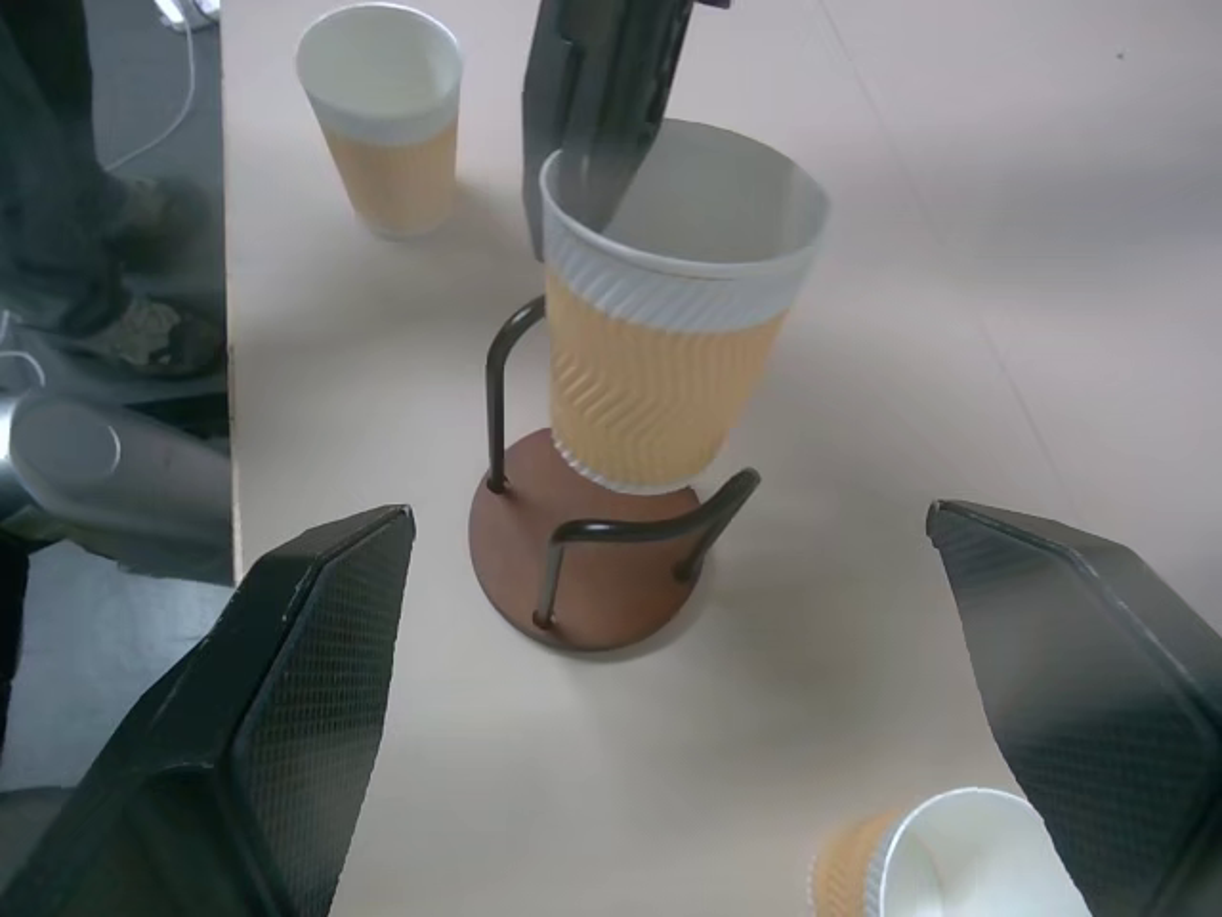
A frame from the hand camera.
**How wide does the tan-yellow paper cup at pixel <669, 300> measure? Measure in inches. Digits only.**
2.4

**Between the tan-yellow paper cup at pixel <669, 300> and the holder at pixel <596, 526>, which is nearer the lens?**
tan-yellow paper cup

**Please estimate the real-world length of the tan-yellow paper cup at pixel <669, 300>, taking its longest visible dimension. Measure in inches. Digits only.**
3.9

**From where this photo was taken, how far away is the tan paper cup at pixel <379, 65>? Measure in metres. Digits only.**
0.346

